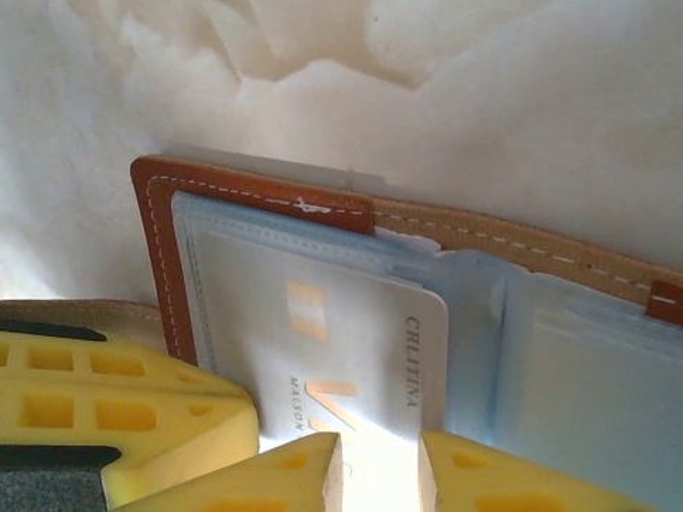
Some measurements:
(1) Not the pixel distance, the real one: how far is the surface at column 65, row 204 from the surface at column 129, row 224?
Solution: 2.4 centimeters
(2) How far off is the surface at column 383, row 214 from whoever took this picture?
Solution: 9.2 centimeters
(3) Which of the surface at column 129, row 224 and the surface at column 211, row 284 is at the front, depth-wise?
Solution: the surface at column 211, row 284
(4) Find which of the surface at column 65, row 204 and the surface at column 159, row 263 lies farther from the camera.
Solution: the surface at column 65, row 204
